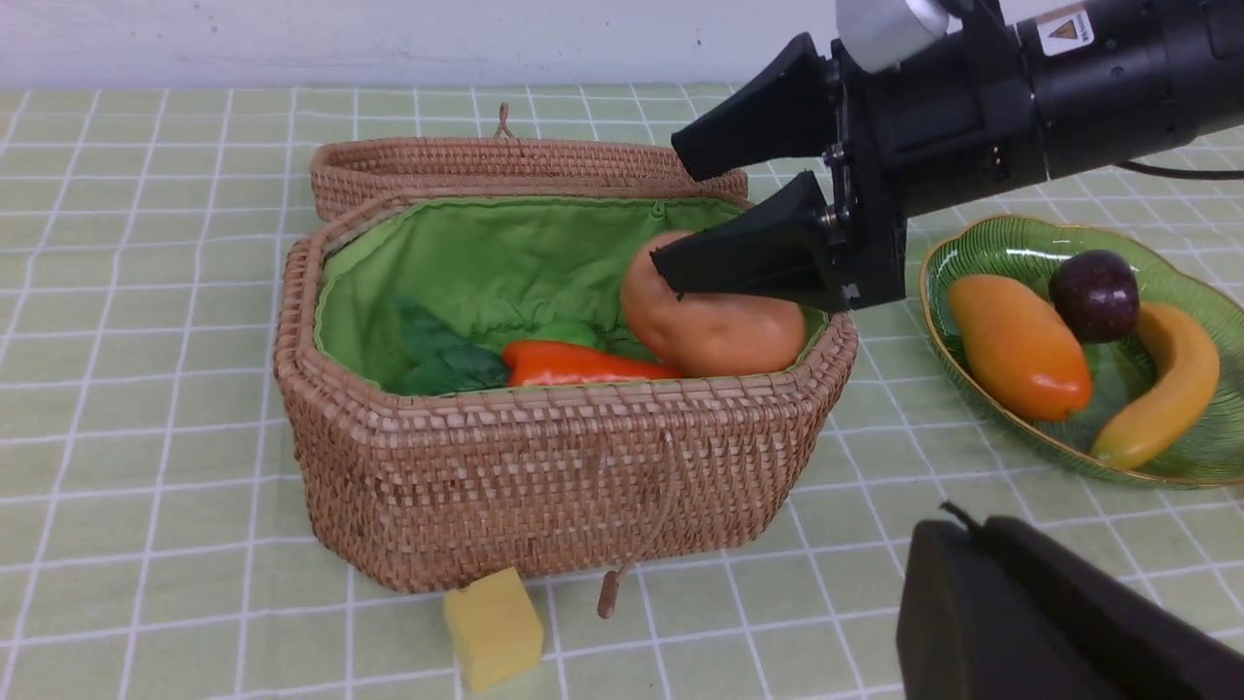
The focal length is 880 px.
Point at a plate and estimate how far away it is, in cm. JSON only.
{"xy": [1017, 246], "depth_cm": 64.6}
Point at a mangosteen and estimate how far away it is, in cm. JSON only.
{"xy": [1094, 295], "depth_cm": 58.1}
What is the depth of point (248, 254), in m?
0.581
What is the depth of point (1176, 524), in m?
0.543
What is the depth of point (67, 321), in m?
0.517
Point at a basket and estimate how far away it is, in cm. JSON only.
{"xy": [395, 161], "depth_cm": 56.7}
